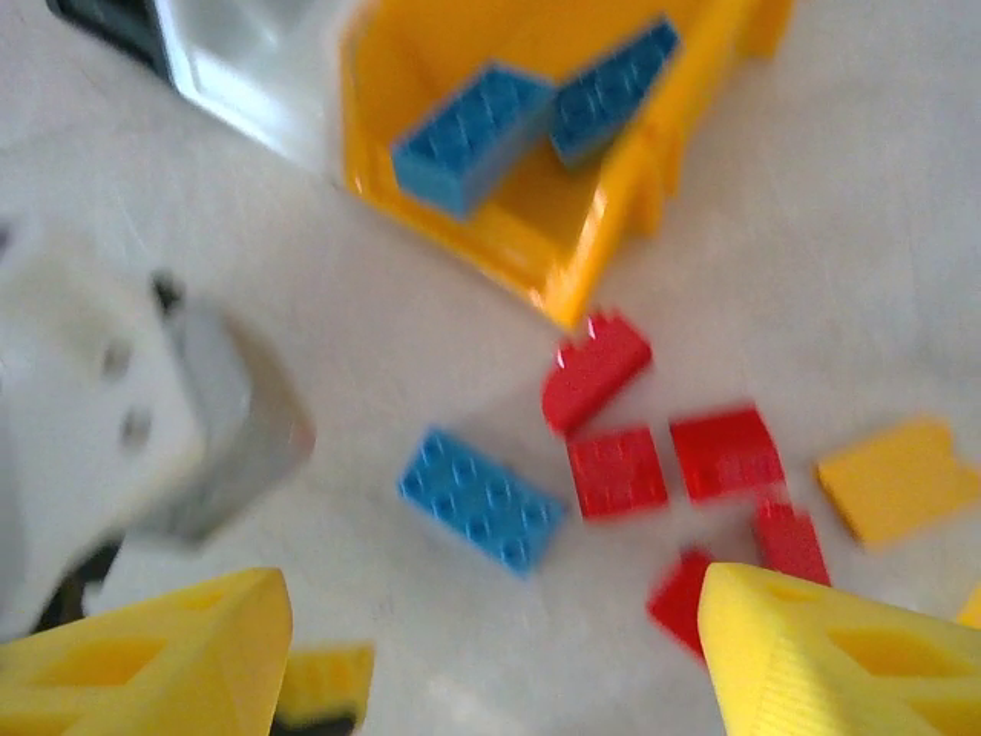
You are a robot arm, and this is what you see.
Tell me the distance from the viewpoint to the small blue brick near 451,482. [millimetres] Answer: 237 mm
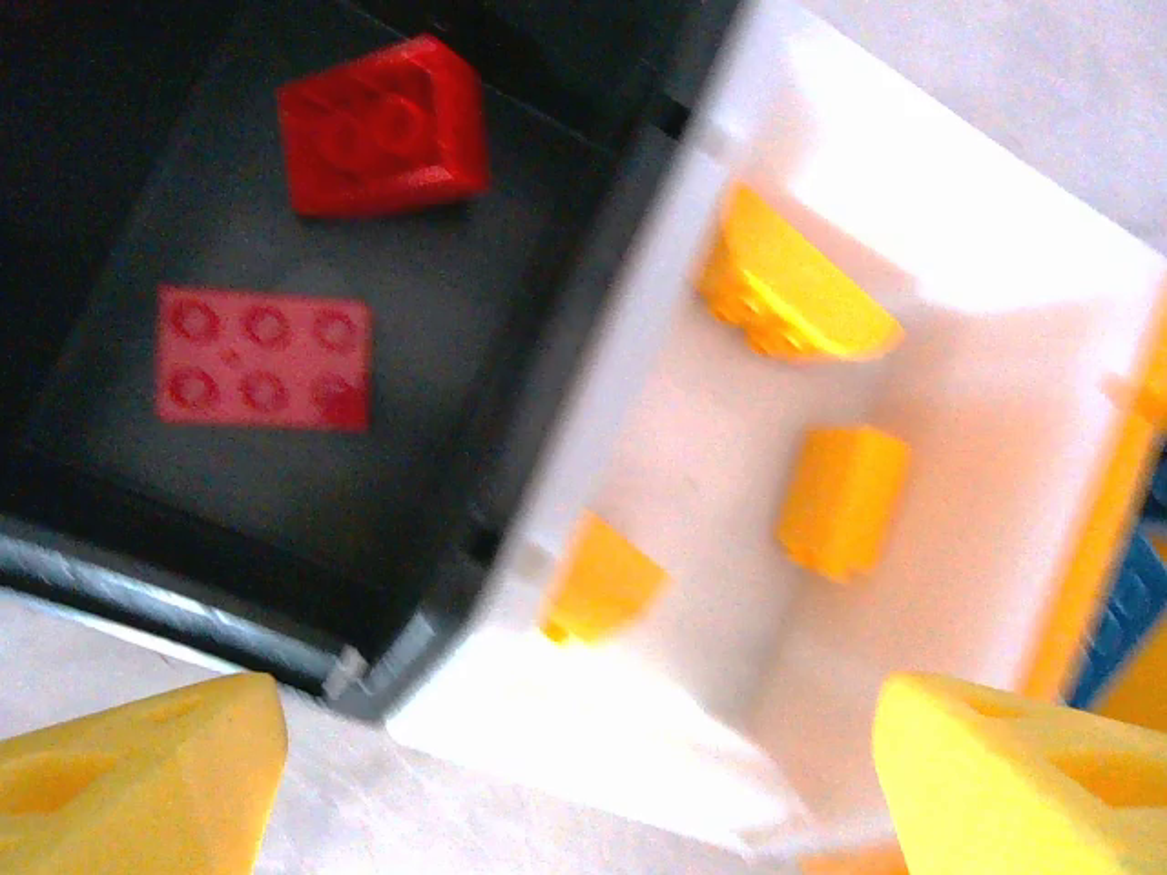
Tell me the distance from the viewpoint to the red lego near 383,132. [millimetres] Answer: 177 mm
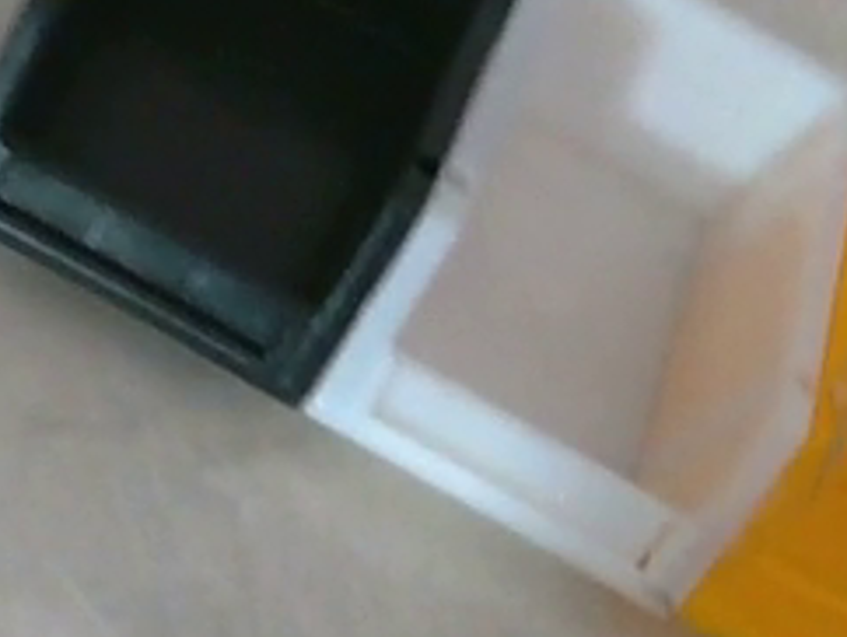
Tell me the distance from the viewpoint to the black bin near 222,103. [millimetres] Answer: 467 mm
